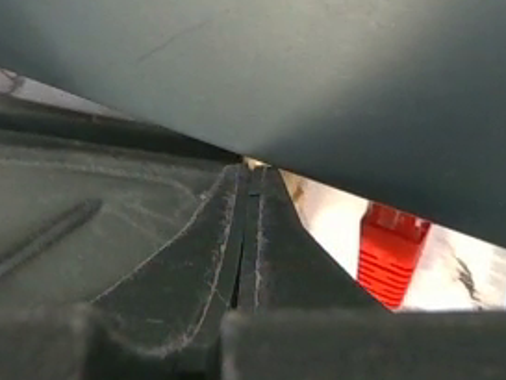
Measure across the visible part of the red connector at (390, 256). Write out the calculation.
True size ≈ 1.2 cm
Endpoints: (360, 247), (415, 265)
Size in pixels = sqrt((415 - 360)^2 + (265 - 247)^2) = 58 px
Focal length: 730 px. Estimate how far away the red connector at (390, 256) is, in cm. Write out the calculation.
Depth = focal length * true size / size in pixels = 730 * 1.2 / 58 = 15.1 cm
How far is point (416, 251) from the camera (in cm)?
14.8
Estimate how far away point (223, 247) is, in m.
0.10
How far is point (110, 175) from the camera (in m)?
0.15
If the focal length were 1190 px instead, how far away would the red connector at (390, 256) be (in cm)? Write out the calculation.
Depth = focal length * true size / size in pixels = 1190 * 1.2 / 58 = 24.6 cm
